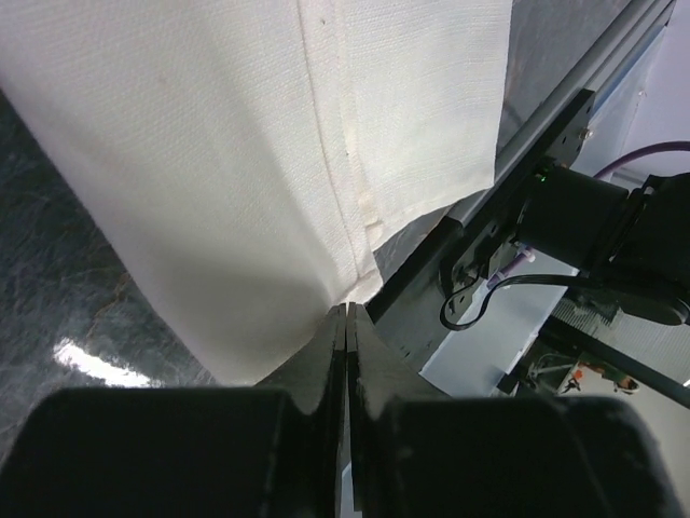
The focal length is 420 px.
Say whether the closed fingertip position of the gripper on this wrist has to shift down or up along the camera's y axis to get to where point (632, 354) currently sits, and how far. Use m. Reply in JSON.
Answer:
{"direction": "down", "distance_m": 0.812}

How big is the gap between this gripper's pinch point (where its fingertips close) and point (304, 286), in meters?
0.020

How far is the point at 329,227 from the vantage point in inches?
6.08

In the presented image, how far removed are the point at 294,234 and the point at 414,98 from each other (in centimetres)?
6.9

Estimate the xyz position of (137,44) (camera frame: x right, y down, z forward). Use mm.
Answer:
(-43, -44, 85)

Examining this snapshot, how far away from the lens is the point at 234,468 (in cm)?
3.1

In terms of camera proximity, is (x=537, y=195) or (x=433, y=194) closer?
(x=433, y=194)

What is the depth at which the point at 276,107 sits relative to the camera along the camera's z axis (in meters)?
0.116

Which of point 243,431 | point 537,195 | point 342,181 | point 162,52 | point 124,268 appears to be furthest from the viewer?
point 537,195

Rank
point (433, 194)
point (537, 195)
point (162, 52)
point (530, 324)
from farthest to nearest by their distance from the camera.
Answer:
point (530, 324) > point (537, 195) > point (433, 194) > point (162, 52)

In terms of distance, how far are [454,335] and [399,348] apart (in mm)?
104

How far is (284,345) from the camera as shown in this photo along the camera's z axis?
166mm

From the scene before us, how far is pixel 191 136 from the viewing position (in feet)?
0.334

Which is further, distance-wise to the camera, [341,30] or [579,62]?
[579,62]

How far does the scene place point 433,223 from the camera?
0.784 feet

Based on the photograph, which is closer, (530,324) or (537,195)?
(537,195)

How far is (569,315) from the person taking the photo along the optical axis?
4033 millimetres

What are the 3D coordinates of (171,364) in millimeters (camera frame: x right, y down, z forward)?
(-59, 34, 138)

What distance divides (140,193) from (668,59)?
23.02 inches

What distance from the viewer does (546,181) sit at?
0.292 m

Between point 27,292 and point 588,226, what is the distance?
0.290 m

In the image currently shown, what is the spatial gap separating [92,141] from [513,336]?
607 millimetres

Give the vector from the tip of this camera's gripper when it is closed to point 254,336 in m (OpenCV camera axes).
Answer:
(-0.033, 0.009, 0.005)

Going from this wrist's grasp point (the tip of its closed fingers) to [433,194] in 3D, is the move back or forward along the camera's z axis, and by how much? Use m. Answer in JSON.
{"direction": "forward", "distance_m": 0.049}

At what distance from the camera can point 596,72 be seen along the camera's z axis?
0.337m

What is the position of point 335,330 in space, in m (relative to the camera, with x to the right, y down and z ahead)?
(-0.004, 0.019, 0.116)
